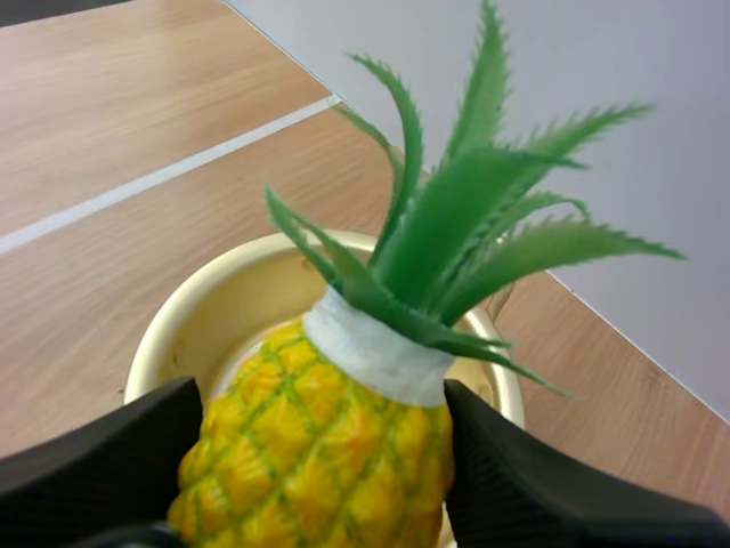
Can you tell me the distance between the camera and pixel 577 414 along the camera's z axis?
10.78 inches

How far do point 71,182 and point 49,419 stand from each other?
0.542ft

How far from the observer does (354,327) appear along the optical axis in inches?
3.42

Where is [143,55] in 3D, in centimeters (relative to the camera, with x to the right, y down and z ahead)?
(-19.9, -19.8, 38.8)

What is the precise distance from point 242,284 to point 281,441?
0.149m

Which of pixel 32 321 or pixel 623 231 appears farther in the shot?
pixel 623 231

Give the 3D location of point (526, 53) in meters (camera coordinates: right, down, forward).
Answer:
(0.092, -0.131, 0.255)

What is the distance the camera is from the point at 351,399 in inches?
3.22

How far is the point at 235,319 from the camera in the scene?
230 mm

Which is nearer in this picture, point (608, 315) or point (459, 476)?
point (459, 476)

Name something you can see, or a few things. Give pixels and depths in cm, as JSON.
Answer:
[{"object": "pot", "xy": [183, 308], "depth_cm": 19.1}, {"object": "pineapple", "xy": [342, 411], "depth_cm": 8.0}]

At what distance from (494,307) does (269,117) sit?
0.793 ft

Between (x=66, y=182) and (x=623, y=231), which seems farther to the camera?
(x=66, y=182)

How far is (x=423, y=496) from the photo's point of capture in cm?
8.4

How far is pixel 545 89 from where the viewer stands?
0.847 feet

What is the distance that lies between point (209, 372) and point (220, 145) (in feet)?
0.641

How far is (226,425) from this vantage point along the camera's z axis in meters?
0.085

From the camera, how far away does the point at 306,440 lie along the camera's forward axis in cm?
7.7
